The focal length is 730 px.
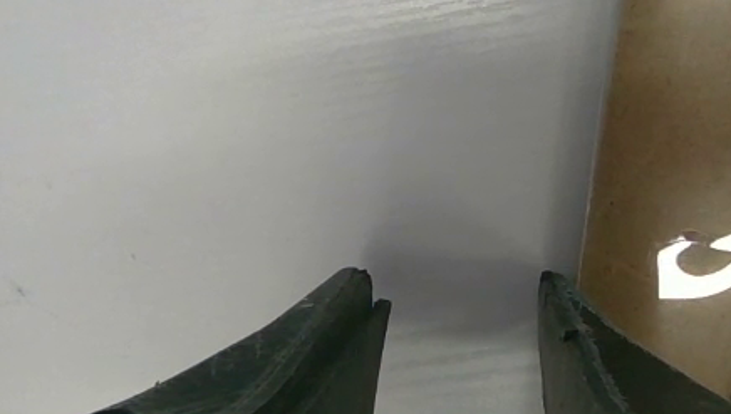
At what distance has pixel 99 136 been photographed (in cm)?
16.2

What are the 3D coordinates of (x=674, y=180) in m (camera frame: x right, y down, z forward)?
(0.058, -0.005, 0.130)

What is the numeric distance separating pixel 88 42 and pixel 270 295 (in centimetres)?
6.4

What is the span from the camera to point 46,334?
0.610ft

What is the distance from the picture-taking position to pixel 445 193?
145mm

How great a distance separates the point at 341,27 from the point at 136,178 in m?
0.057

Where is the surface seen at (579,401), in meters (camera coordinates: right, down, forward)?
(0.026, 0.024, 0.085)

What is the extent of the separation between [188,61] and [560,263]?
0.085 metres

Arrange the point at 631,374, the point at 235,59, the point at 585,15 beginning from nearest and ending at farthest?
1. the point at 631,374
2. the point at 585,15
3. the point at 235,59

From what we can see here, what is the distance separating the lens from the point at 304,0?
0.460 feet

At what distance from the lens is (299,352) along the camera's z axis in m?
0.100

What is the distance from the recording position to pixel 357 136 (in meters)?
0.146

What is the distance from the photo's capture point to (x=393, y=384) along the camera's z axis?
0.163m

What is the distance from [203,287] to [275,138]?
0.040 meters

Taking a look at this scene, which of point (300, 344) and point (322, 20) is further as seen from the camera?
point (322, 20)

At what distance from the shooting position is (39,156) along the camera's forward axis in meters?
0.169

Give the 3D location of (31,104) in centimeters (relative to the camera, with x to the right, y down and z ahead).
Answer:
(-6.9, -2.2, 16.5)

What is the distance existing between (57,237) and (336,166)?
6.9 centimetres

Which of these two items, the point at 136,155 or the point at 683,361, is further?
the point at 136,155

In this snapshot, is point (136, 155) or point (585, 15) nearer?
point (585, 15)

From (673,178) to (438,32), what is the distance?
2.05 inches

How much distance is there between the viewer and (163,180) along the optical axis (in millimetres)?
162

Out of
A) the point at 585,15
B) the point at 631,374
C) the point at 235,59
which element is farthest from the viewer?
the point at 235,59
